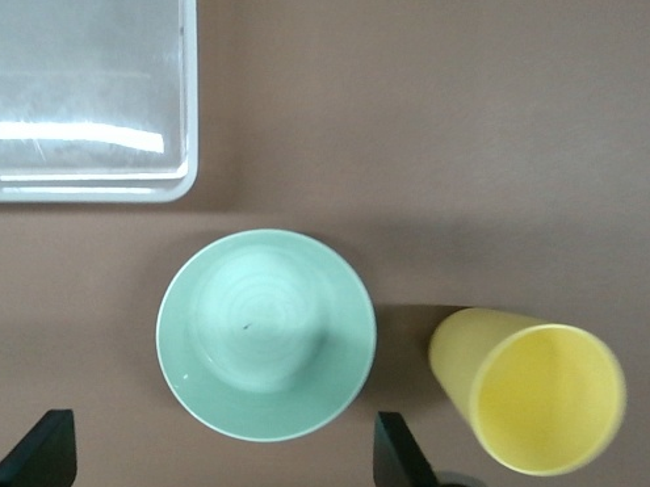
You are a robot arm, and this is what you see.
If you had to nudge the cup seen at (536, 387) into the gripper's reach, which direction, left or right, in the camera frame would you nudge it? Left
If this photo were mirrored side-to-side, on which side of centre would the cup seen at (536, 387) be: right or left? Left
